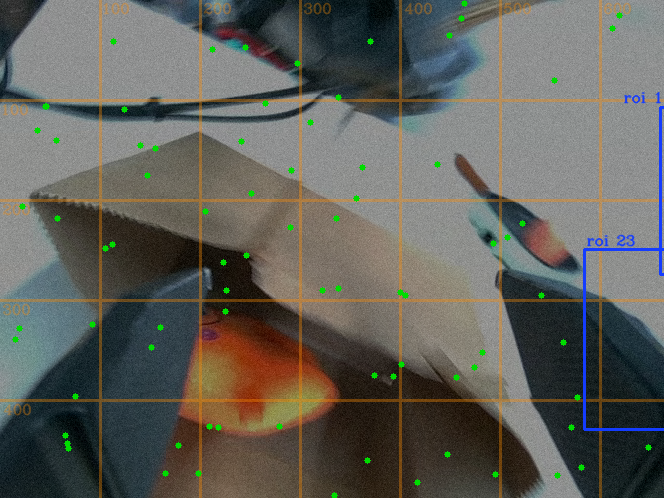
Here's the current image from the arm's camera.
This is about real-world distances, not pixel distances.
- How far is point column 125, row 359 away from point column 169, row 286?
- Somewhere around 0.8 inches.
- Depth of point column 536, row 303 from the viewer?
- The camera is 3.3 inches from point column 536, row 303.
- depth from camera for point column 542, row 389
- I'd say 3.2 inches.
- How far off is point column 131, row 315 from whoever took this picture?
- Estimated at 2.7 inches.
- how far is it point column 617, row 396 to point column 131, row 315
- Looks like 3.1 inches.
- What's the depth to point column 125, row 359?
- Somewhere near 2.4 inches.
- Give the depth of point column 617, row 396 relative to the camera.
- About 2.4 inches from the camera.
